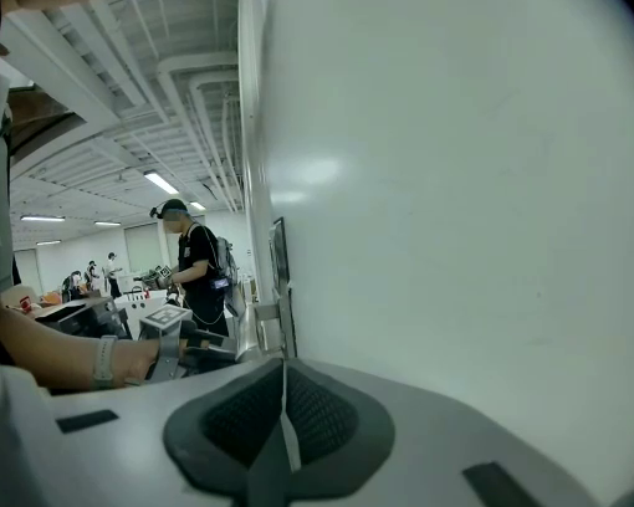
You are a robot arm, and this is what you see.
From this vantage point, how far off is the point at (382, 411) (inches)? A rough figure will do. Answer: Approximately 2 inches.
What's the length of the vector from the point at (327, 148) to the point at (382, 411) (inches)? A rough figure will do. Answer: Approximately 5 inches.
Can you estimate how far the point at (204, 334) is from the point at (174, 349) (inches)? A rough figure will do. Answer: Somewhere around 2 inches.
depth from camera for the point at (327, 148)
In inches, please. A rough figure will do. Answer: That's 4 inches.
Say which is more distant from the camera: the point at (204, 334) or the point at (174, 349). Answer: The point at (204, 334) is more distant.
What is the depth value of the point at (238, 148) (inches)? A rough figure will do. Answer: The depth is 84 inches.
